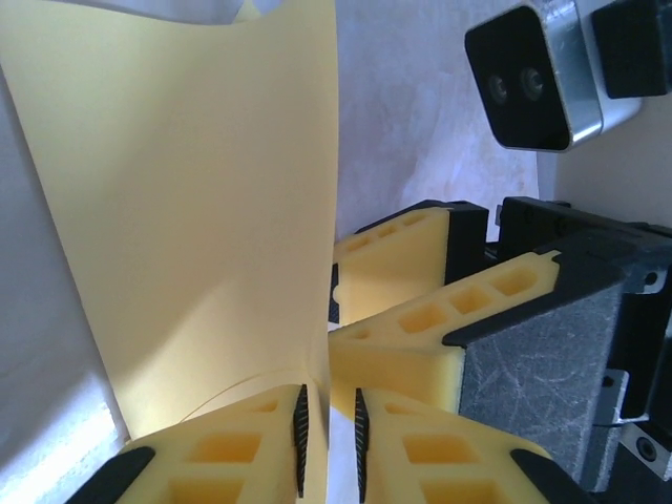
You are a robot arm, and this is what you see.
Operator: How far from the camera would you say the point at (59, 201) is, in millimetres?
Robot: 89 mm
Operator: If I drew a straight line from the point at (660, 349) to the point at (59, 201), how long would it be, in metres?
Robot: 0.140 m
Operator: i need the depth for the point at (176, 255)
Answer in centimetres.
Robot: 11.3 cm
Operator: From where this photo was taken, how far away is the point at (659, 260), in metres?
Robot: 0.090 m
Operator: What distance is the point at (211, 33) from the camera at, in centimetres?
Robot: 11.7 cm
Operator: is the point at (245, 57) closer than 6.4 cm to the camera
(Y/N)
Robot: N
